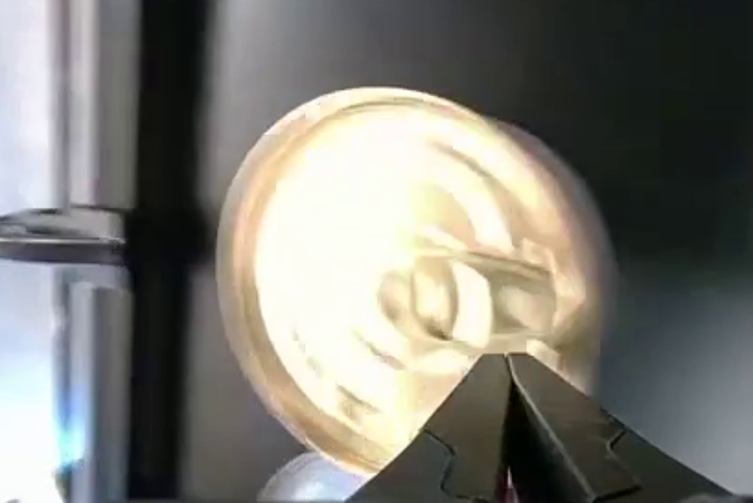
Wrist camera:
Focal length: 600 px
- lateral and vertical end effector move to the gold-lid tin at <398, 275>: Left: 0.02 meters; up: 0.02 meters.
